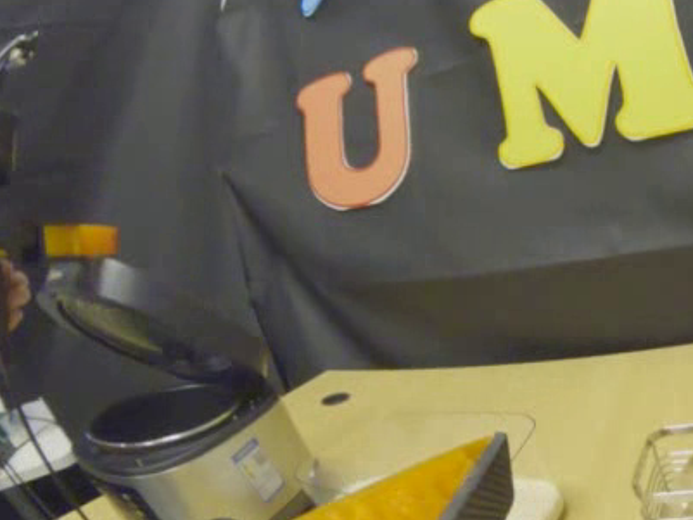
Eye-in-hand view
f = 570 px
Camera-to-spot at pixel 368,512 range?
12.3 cm.
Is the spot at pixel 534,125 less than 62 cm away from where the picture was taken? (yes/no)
No.
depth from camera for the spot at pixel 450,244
96.0 cm.
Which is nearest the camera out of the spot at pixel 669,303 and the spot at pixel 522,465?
The spot at pixel 522,465.
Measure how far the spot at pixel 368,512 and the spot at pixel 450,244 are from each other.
86.2 cm.
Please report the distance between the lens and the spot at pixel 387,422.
83.1 cm.
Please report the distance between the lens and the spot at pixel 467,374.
94.9 cm.
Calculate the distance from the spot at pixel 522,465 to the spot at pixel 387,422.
29.0 cm.
